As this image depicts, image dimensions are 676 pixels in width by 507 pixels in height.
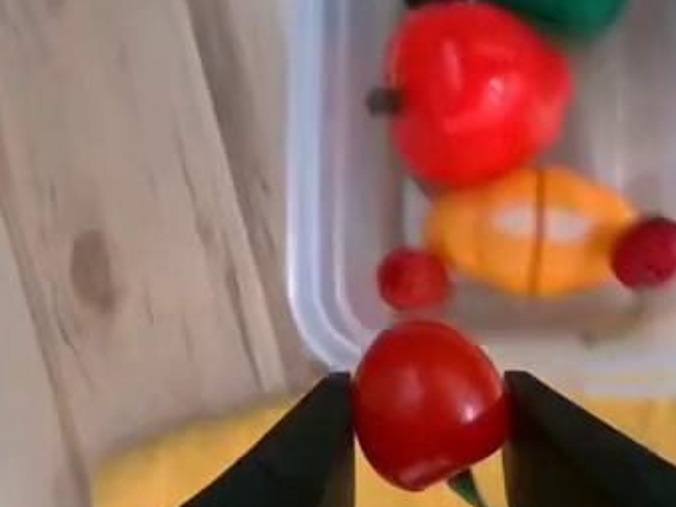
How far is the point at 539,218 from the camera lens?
19.9 centimetres

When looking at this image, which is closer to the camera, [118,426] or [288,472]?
[288,472]

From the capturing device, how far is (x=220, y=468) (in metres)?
0.233

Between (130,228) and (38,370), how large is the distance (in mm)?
68

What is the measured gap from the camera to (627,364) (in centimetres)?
15.1

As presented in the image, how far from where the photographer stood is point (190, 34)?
265 millimetres

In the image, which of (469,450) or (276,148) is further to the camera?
(276,148)

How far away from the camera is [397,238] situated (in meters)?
0.244

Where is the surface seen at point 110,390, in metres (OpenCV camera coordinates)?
(-0.089, 0.054, 0.258)

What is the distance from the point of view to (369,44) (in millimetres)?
251

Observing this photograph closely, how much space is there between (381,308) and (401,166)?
5.4 centimetres

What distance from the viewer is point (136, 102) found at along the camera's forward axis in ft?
0.874

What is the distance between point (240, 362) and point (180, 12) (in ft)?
0.461

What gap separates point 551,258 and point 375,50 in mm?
107

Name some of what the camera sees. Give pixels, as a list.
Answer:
- thin green stem (475, 500)

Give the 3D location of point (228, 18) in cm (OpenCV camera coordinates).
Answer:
(-4.3, -9.2, 26.3)

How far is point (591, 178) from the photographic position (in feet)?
0.758
